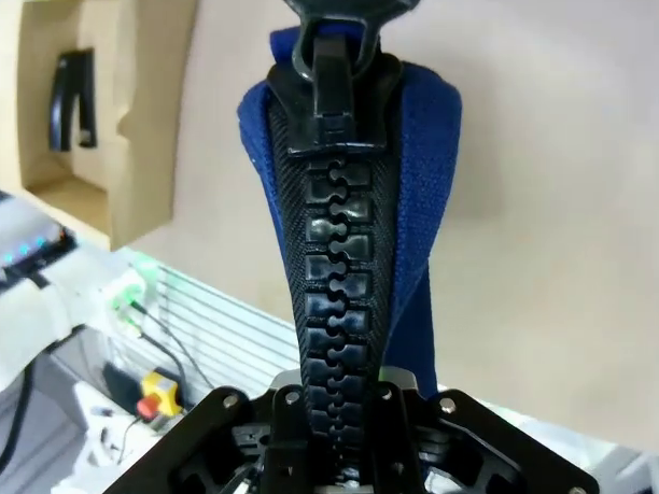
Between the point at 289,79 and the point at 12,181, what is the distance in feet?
1.486

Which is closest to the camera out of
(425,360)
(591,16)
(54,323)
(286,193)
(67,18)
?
(286,193)

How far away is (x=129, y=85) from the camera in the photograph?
25.9 cm

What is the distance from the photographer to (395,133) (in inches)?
3.29

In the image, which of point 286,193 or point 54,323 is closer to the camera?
point 286,193

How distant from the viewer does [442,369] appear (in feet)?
1.130

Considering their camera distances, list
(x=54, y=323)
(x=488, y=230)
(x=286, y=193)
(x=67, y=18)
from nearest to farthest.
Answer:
1. (x=286, y=193)
2. (x=488, y=230)
3. (x=67, y=18)
4. (x=54, y=323)

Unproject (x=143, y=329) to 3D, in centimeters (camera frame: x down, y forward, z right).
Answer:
(15.7, 67.7, -35.2)

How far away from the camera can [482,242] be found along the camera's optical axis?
28.6cm

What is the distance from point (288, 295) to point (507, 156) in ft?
0.764

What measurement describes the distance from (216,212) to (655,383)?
1.509 feet

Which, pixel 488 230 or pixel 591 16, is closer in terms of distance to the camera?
pixel 591 16

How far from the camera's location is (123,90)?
259 millimetres

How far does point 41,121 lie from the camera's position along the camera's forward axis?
348 mm

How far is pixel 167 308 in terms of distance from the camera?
657 mm

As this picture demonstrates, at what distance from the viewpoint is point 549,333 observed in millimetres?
291

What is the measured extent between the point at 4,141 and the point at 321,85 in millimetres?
463

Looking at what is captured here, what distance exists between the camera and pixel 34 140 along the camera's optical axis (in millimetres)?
350

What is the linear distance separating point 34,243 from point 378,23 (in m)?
2.409

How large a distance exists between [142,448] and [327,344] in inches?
35.19

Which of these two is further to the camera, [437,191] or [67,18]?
[67,18]

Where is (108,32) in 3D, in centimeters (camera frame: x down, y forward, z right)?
(-22.9, 32.7, -23.5)

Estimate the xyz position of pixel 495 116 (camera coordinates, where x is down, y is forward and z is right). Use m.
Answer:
(-0.091, 0.247, 0.116)
